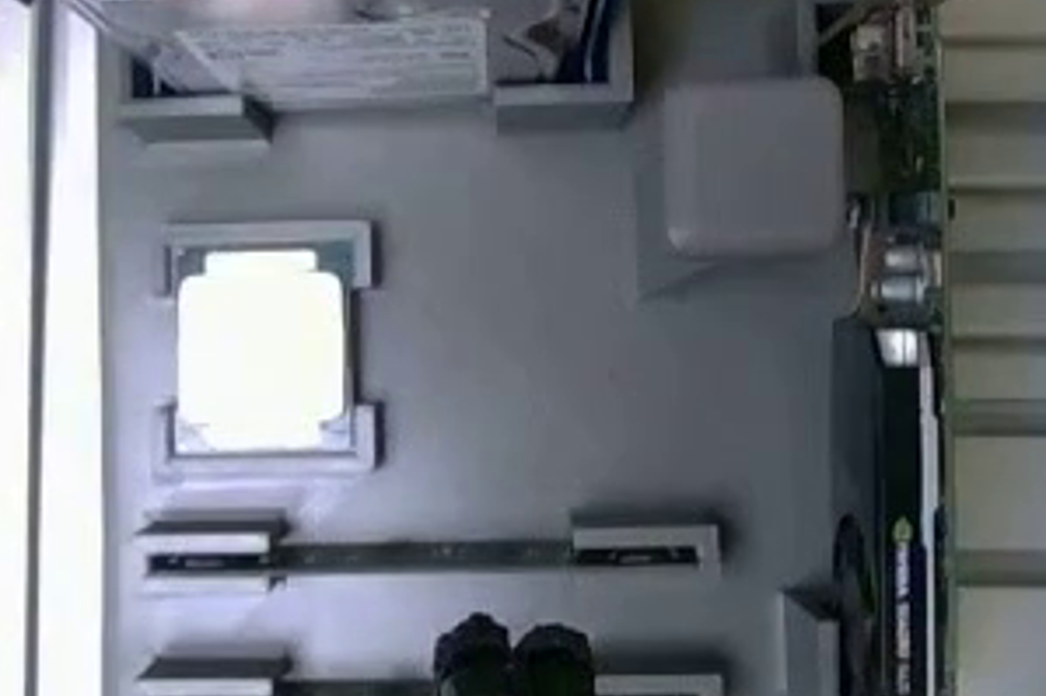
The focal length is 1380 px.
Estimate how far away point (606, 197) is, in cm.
35.8
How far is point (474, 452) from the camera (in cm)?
35.7
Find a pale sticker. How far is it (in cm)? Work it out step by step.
Location: (432, 57)
Edge pixels: (197, 59), (484, 59)
Size in the image = 484 - 197 = 287 px
True size ≈ 6.2 cm
Depth = focal length · true size / size in the image = 1380 · 6.2 / 287 = 29.8 cm
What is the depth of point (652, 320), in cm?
35.5
